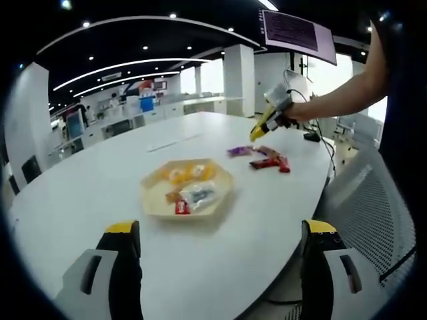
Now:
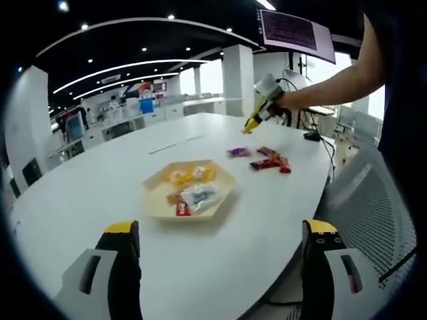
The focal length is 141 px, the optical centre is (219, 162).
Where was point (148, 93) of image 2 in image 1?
[148, 91]
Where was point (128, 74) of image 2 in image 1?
[129, 72]
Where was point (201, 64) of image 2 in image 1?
[202, 63]
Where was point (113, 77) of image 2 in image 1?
[114, 75]
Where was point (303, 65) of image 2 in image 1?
[304, 66]
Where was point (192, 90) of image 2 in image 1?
[192, 89]
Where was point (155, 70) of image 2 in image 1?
[156, 68]
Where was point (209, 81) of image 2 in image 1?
[210, 80]
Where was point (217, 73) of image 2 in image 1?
[217, 72]
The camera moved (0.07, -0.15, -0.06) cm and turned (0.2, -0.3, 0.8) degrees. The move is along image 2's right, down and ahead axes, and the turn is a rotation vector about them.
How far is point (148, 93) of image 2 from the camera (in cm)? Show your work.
Same point in image 1: (148, 91)
Lens distortion: too large to triangulate
Depth by eye ≈ 491.3 cm
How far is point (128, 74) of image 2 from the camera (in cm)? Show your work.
Same point in image 1: (129, 72)
Lens distortion: too large to triangulate
Depth by eye ≈ 439.3 cm
